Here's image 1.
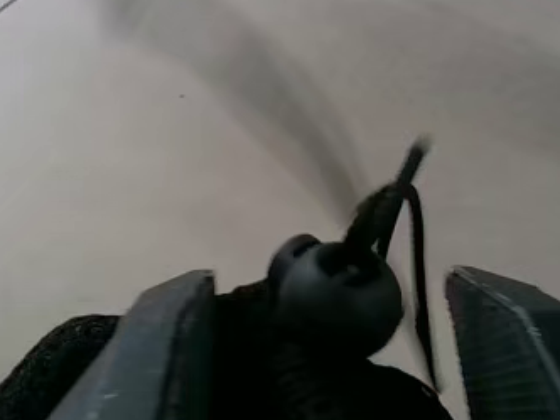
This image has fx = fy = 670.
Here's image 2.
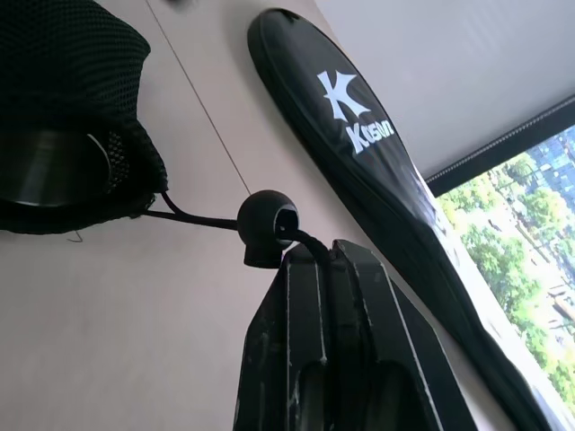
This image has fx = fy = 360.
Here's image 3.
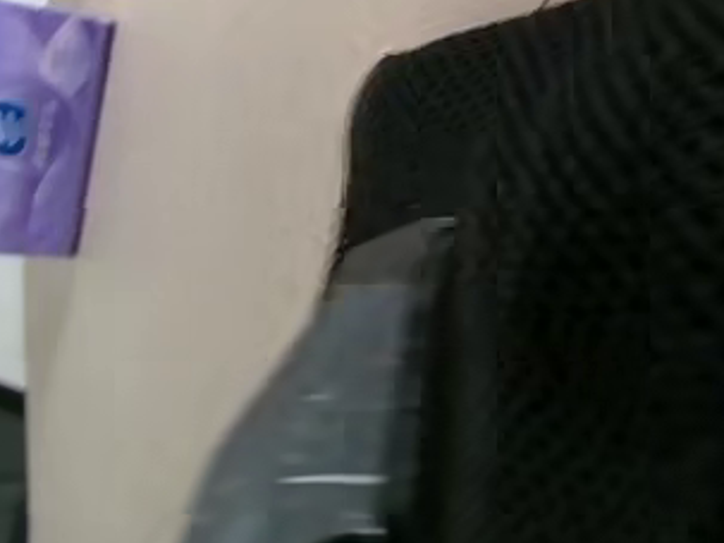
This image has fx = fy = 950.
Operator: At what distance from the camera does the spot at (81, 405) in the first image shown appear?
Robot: Roughly 6.7 centimetres from the viewpoint.
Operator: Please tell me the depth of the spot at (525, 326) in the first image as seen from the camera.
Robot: Roughly 7.7 centimetres from the viewpoint.
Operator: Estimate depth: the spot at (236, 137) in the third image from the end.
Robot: Depth: 22.5 centimetres.
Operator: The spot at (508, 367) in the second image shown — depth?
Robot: Somewhere near 35.0 centimetres.
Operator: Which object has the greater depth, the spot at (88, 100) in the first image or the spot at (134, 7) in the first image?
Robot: the spot at (134, 7) in the first image
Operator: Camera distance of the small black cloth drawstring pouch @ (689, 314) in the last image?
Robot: 8.2 centimetres, roughly.
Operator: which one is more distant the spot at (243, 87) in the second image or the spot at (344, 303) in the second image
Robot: The spot at (243, 87) in the second image is more distant.
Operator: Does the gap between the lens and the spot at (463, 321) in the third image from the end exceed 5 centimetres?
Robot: Yes
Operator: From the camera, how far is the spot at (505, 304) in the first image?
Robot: Its depth is about 8.4 centimetres.
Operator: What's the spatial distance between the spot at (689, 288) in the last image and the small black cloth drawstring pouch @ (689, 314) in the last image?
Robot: Around 0.2 centimetres.
